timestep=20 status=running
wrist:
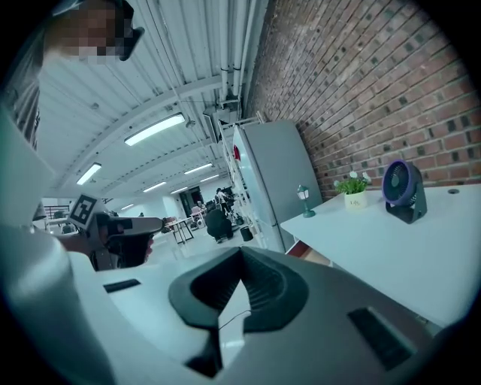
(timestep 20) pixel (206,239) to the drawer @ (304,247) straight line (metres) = 3.00
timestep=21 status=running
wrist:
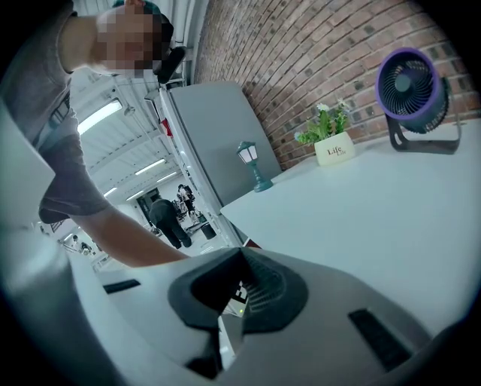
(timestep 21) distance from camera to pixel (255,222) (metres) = 0.21
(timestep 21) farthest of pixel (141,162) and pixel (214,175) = pixel (141,162)
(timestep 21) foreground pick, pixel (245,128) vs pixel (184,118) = pixel (184,118)
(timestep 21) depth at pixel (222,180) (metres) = 0.61
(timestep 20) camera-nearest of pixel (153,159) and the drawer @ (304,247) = drawer @ (304,247)
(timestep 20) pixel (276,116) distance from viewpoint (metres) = 1.19
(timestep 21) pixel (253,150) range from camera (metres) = 0.37
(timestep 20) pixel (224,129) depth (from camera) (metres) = 1.39
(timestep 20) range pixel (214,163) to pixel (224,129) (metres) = 2.61
